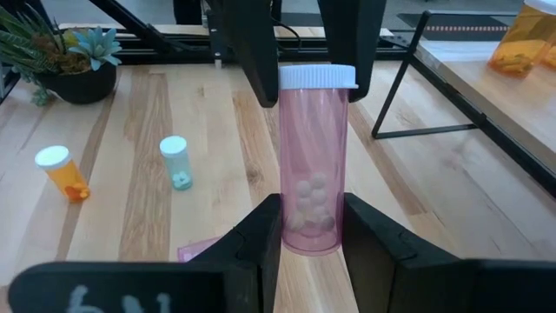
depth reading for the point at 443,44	0.321 m.
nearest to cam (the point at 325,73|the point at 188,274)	The point at 188,274.
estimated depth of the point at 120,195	0.309 m.
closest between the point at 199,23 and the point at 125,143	The point at 125,143.
